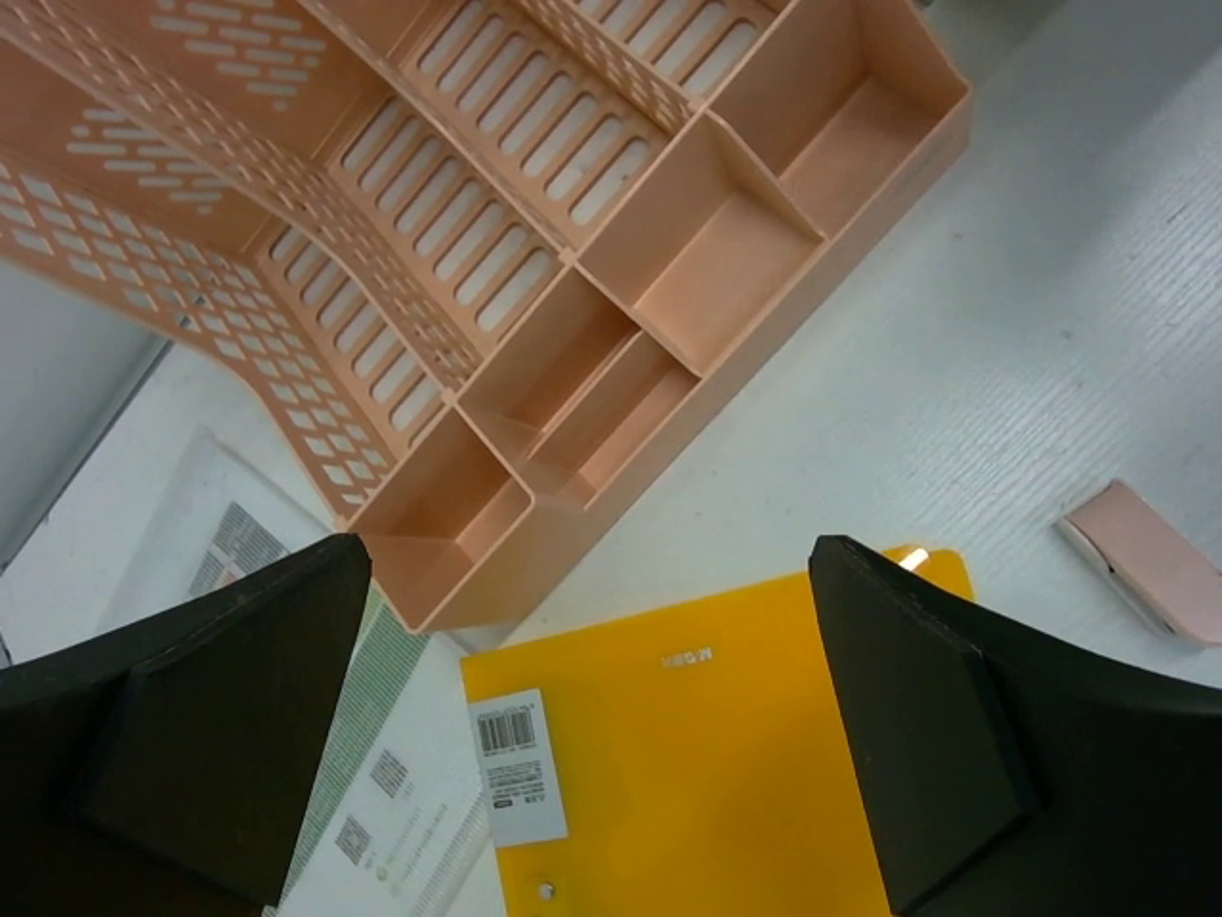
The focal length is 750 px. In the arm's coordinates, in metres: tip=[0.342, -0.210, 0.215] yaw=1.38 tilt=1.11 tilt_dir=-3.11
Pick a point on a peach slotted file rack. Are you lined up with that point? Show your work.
Peach slotted file rack: at (493, 239)
Going straight down, the gripper lands at: (792, 579)
Error right in the picture ~ -0.158 m
Error up in the picture ~ 0.195 m
Picture right, in the arm's axes = (cos(yaw), sin(yaw)) = (cos(1.38), sin(1.38)) = (0.190, 0.982)
Picture up, in the arm's axes = (-sin(yaw), cos(yaw)) = (-0.982, 0.190)
Move = error right * picture right + error up * picture up = -0.158 * (0.190, 0.982) + 0.195 * (-0.982, 0.190) = (-0.222, -0.118) m
New position = tip + move = (0.342, -0.210) + (-0.222, -0.118) = (0.120, -0.328) m
Distance to move = sqrt((-0.222)**2 + (-0.118)**2) = 0.251 m
Lined up (within 0.02 m)? 0.251 >= 0.02, so no
